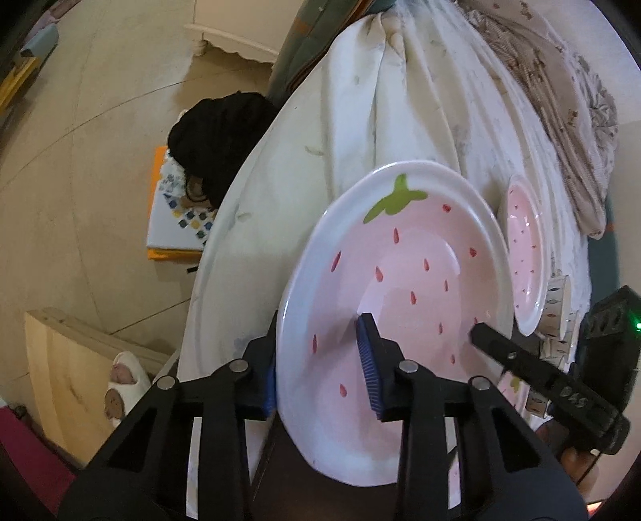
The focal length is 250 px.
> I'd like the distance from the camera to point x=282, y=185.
12.8 cm
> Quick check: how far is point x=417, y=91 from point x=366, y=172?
10.8 cm
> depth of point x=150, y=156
46.5 cm
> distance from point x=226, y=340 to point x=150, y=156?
59.2 cm
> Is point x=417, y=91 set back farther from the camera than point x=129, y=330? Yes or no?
no
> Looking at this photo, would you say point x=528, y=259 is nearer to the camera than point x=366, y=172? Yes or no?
no
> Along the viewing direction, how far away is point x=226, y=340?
11.3 cm
